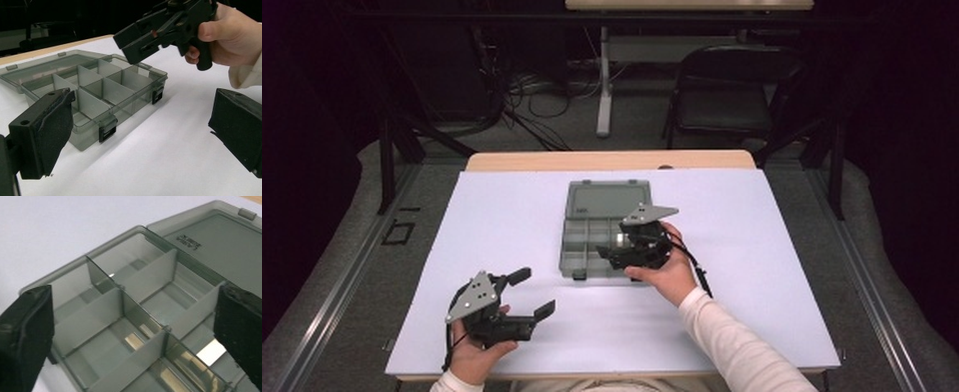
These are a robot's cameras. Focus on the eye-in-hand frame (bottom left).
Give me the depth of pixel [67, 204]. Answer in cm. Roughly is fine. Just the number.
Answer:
33
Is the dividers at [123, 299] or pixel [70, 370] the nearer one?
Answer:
pixel [70, 370]
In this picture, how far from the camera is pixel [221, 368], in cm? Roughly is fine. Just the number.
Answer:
18
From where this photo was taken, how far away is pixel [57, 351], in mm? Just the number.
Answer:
152
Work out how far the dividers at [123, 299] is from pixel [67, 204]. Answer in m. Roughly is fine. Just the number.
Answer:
0.22
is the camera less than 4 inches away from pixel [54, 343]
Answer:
No
